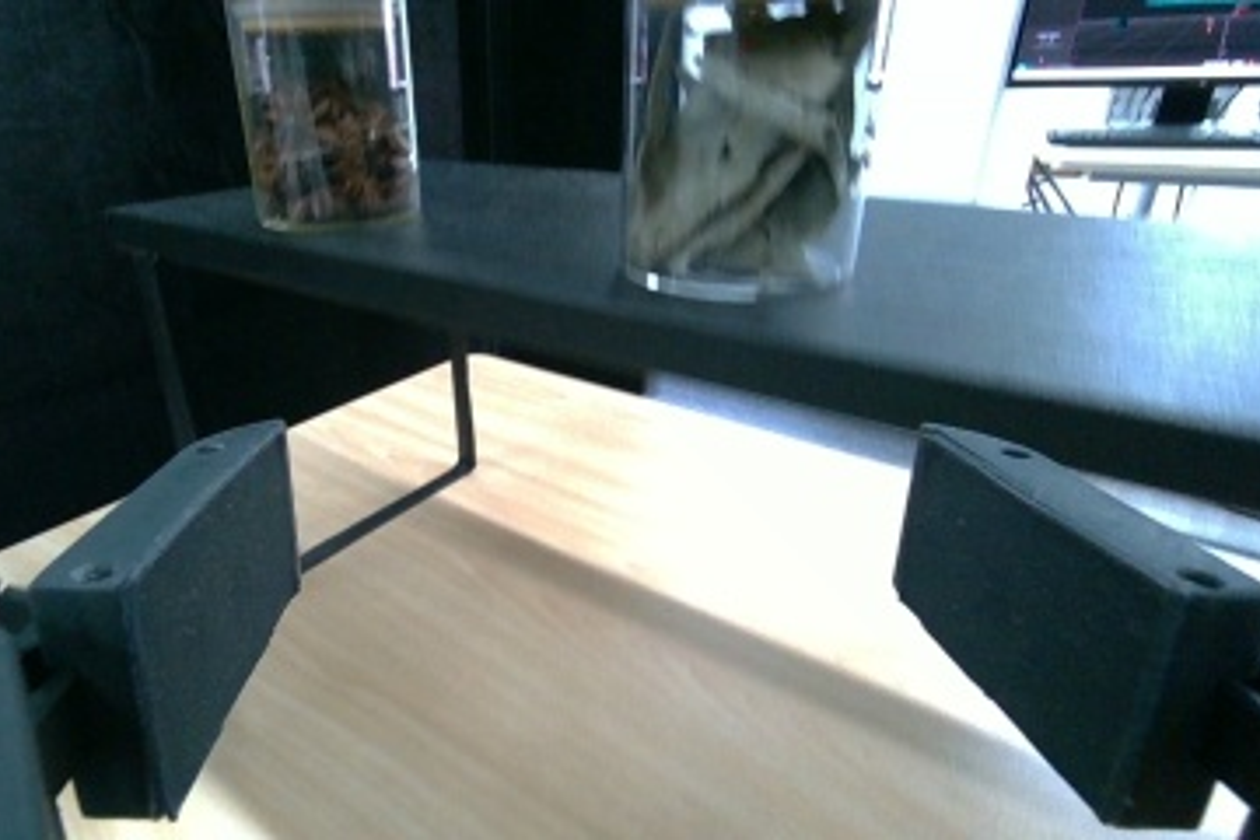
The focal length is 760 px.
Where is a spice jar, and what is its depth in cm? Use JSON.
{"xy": [323, 78], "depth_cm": 26.5}
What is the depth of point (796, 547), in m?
0.463
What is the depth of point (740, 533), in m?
0.477
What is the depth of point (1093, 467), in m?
0.133
